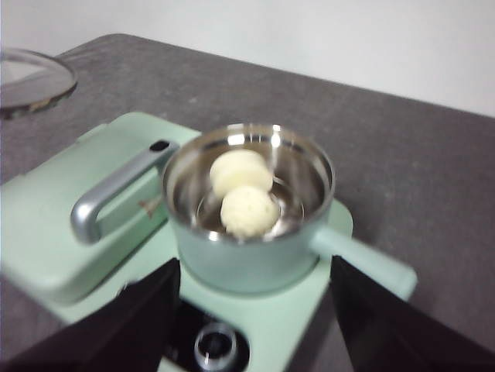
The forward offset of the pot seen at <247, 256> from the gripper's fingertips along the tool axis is 13.0 centimeters.
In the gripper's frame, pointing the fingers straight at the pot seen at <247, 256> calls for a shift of 0.5 centimeters to the left and 7.9 centimeters down.
